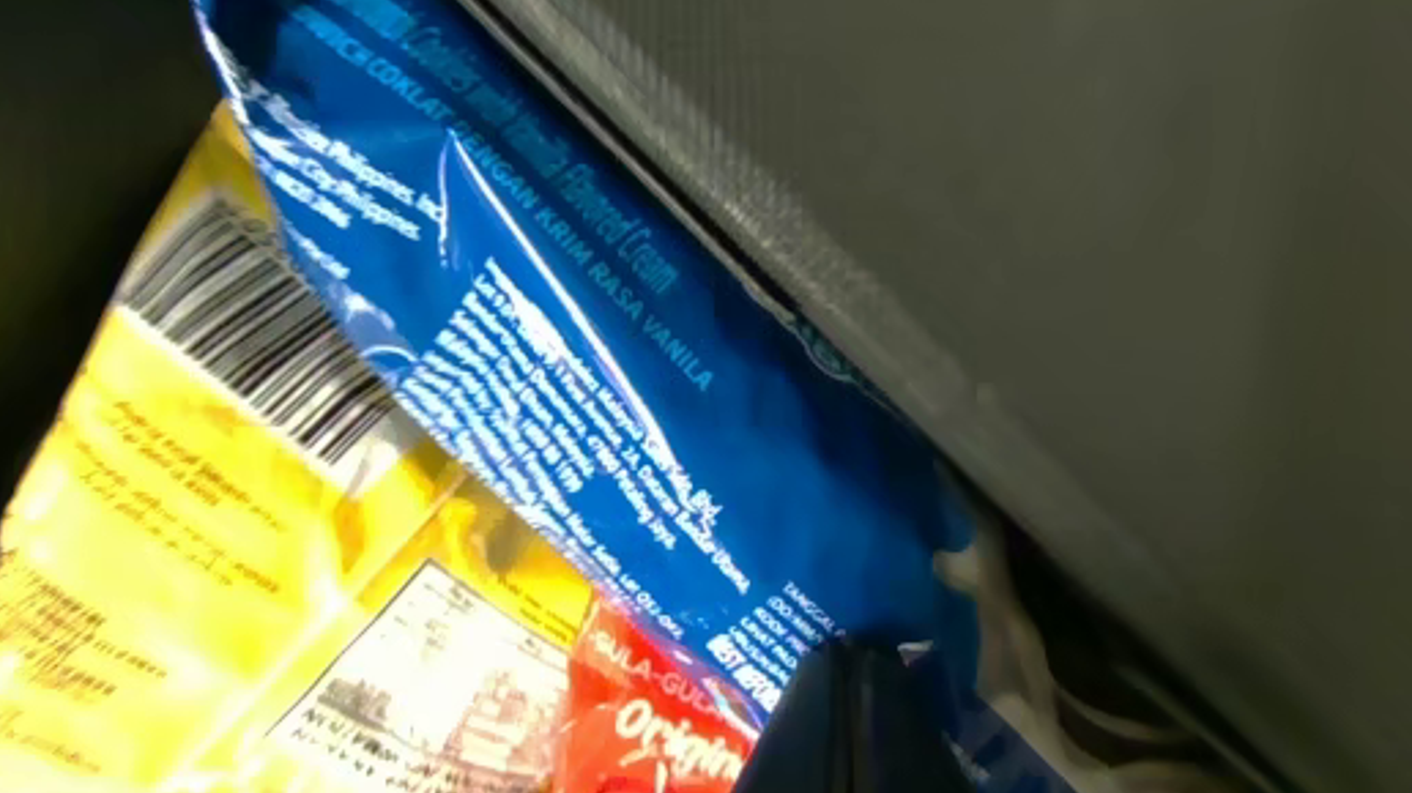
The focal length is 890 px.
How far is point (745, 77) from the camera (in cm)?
8.2
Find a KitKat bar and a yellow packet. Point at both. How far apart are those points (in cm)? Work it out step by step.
KitKat bar: at (655, 745), depth ≈ 11.6 cm
Yellow packet: at (247, 515), depth ≈ 11.2 cm
Offset across the image ≈ 6.0 cm
Depth offset = 11.6 − 11.2 = 0.4 cm
Straight-line distance = √(offset across the image² + depth offset²) = √(6.0² + 0.4²) = 6.0 cm
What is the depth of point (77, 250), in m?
0.11
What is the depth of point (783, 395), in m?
0.09
